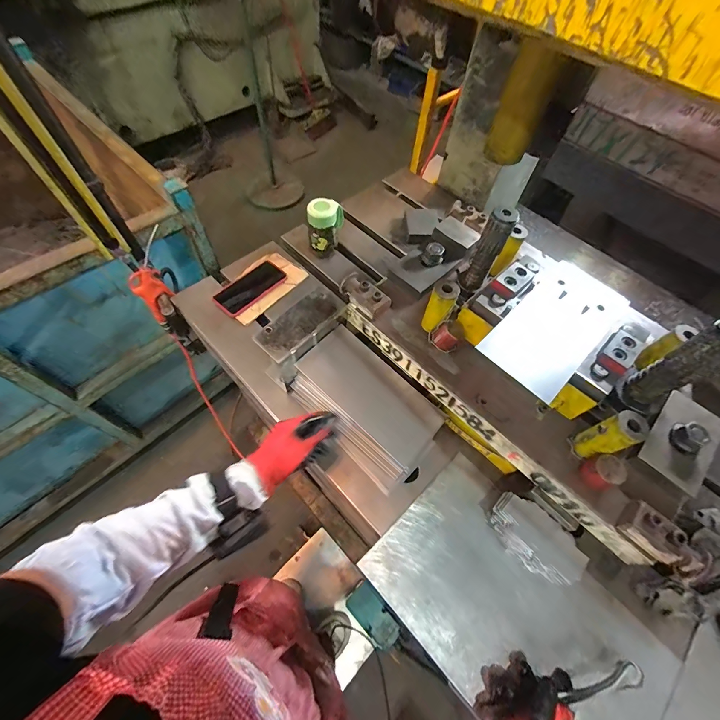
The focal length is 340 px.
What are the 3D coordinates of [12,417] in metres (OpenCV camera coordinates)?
(-1.010, 0.167, 0.985)

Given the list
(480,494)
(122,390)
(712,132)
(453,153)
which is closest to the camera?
(712,132)

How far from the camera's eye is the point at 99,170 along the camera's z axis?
1229 millimetres

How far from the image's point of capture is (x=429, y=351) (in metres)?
0.58

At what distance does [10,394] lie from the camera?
3.089 feet

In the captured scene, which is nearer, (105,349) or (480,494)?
(480,494)

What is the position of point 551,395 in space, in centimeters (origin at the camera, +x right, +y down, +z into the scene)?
(25.8, 4.8, 45.8)

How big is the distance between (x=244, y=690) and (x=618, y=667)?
20.52 inches

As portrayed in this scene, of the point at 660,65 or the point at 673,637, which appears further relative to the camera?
the point at 673,637

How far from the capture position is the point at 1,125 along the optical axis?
48.0 centimetres

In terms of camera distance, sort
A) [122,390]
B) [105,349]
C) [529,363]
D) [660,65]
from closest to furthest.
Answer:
[660,65] → [529,363] → [105,349] → [122,390]

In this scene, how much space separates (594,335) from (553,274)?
0.13 meters

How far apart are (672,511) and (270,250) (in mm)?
922

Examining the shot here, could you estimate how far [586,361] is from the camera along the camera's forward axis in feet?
1.57

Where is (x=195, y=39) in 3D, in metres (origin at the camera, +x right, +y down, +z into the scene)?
(-0.919, -1.796, 1.900)

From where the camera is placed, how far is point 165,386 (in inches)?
53.08

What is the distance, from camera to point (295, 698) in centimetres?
39.5

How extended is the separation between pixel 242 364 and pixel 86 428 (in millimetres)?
882

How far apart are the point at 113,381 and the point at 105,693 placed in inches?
45.48

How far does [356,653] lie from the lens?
109.1 centimetres

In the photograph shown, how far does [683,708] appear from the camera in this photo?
463 millimetres

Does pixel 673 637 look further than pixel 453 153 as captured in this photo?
No

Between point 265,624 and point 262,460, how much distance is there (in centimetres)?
24.5
